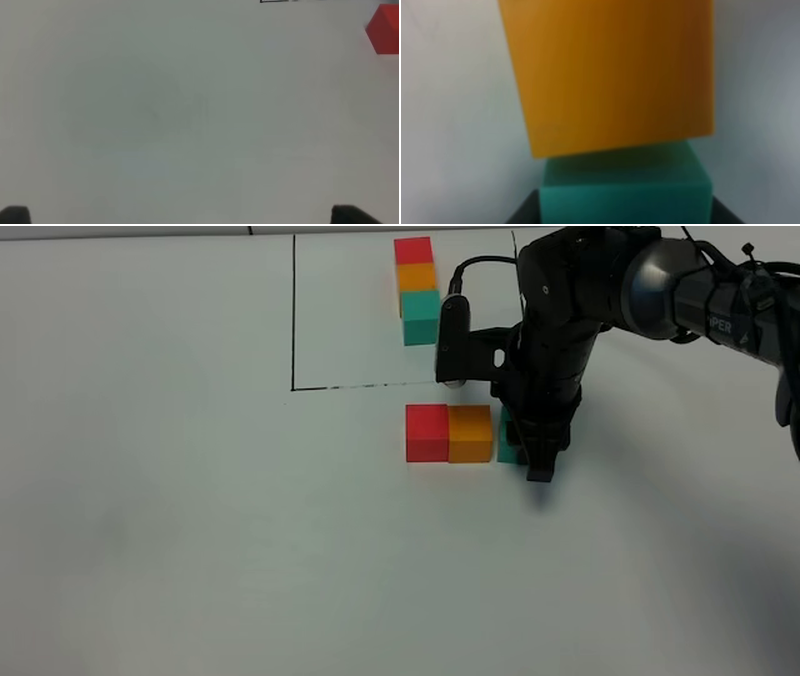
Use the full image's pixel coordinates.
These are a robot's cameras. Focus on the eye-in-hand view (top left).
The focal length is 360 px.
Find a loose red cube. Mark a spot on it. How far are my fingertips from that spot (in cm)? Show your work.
Where the fingertips would meet: at (190, 223), depth ≈ 10.2 cm
Loose red cube: at (387, 29), depth ≈ 36.7 cm
Forward = object depth - fingertip depth = 36.7 - 10.2 = 26.5 cm
Right of the fingertips ≈ 21.5 cm
Down from the fingertips ≈ -10.0 cm
Straight-line distance = √(forward² + right² + down²) = √(26.5² + 21.5² + (-10.0)²) = 35.6 cm
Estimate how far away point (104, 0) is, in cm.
41.8
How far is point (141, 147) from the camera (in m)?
0.313
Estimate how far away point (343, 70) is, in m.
0.367
